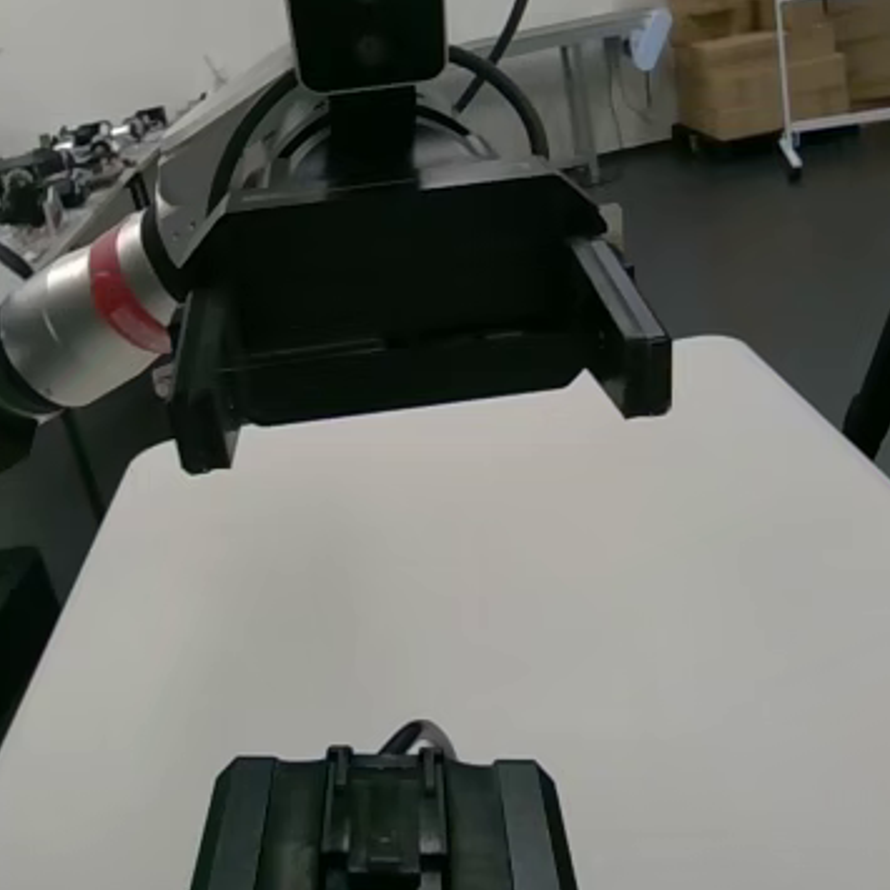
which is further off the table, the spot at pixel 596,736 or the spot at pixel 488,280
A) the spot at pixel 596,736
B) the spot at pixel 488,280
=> B) the spot at pixel 488,280
